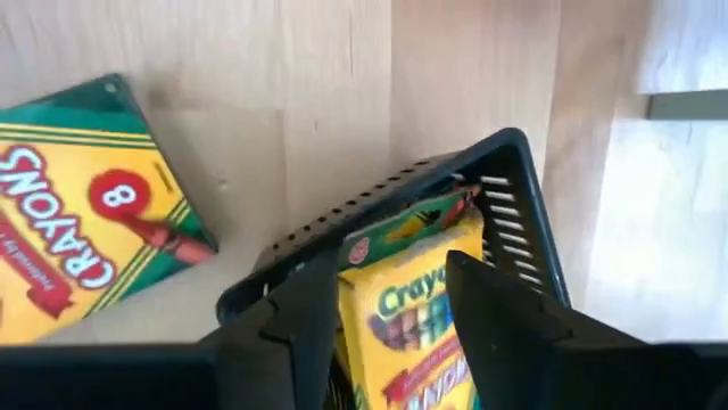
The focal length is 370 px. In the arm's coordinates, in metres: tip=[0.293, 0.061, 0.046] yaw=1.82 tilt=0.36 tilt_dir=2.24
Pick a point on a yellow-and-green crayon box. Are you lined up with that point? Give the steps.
Yellow-and-green crayon box: pixel (421, 308)
Where the gripper would land: (378, 248)
Offset right in the image ≈ 0.017 m
Offset up in the image ≈ -0.024 m
Image right, in the arm's axes = (cos(yaw), sin(yaw)) = (cos(1.82), sin(1.82)) = (-0.247, 0.969)
Image up, in the arm's axes = (-sin(yaw), cos(yaw)) = (-0.969, -0.247)
Move = offset right × image right + offset up × image up = 0.017 × (-0.247, 0.969) + (-0.024) × (-0.969, -0.247) = (0.019, 0.022) m
Target = tip + move = (0.293, 0.061) + (0.019, 0.022) = (0.312, 0.083) m
Distance to move = √(0.019² + 0.022²) = 0.029 m
Lined up (within 0.02 m)? 0.029 ≥ 0.02, so no
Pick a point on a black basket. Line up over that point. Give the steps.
Black basket: pixel (499, 171)
Where the gripper would land: (378, 248)
Offset right in the image ≈ 0.048 m
Offset up in the image ≈ 0.024 m
Image right, in the arm's axes = (cos(yaw), sin(yaw)) = (cos(1.82), sin(1.82)) = (-0.247, 0.969)
Image up, in the arm's axes = (-sin(yaw), cos(yaw)) = (-0.969, -0.247)
Move = offset right × image right + offset up × image up = 0.048 × (-0.247, 0.969) + 0.024 × (-0.969, -0.247) = (-0.035, 0.041) m
Target = tip + move = (0.293, 0.061) + (-0.035, 0.041) = (0.258, 0.102) m
Distance to move = √((-0.035)² + 0.041²) = 0.054 m
Lined up before moving (within 0.02 m)? 0.054 ≥ 0.02, so no
